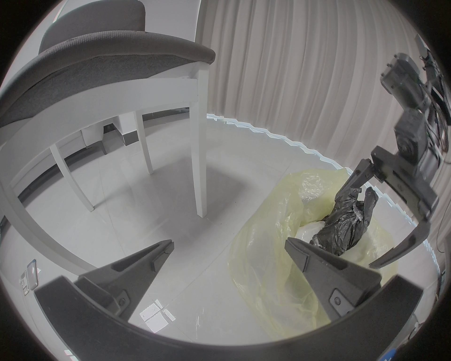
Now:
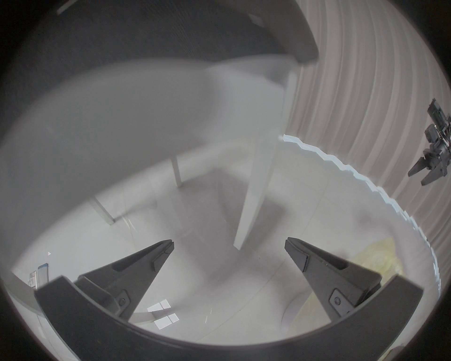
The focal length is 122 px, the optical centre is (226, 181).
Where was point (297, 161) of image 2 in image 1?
[262, 147]
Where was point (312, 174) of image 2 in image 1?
[275, 157]
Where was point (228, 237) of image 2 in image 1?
[193, 210]
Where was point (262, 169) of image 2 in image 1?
[194, 132]
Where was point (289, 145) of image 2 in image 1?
[256, 135]
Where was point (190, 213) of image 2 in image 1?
[161, 194]
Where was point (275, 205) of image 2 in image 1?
[237, 182]
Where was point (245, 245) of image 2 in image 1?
[208, 214]
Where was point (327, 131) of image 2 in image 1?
[290, 119]
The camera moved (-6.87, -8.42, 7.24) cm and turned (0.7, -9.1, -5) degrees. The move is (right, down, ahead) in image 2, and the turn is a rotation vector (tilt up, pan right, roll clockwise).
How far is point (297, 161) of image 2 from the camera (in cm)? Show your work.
Match in image 1: (262, 147)
Lens distortion: too large to triangulate
Estimated depth ≈ 82.9 cm
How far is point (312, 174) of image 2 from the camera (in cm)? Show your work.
Match in image 1: (275, 157)
Lens distortion: too large to triangulate
Estimated depth ≈ 70.9 cm
